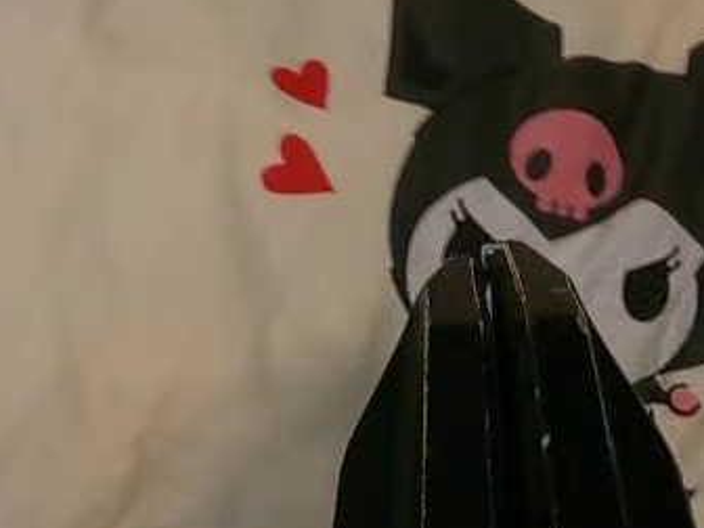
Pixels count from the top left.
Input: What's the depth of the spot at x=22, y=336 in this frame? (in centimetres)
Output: roughly 31.5 centimetres
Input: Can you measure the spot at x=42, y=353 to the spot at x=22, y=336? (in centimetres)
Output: roughly 0.9 centimetres
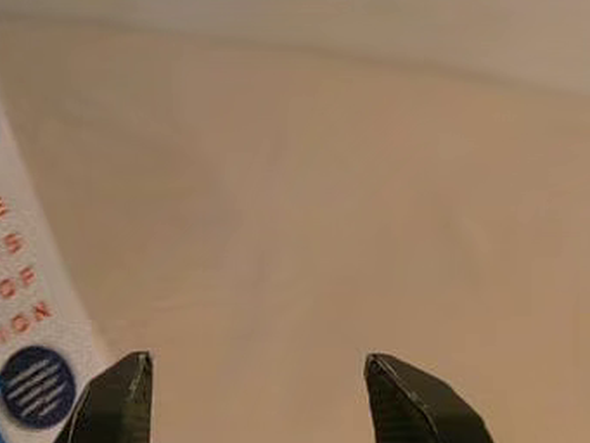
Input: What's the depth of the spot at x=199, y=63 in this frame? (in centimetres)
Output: roughly 90.7 centimetres
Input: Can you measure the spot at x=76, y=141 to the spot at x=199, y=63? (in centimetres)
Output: roughly 20.9 centimetres
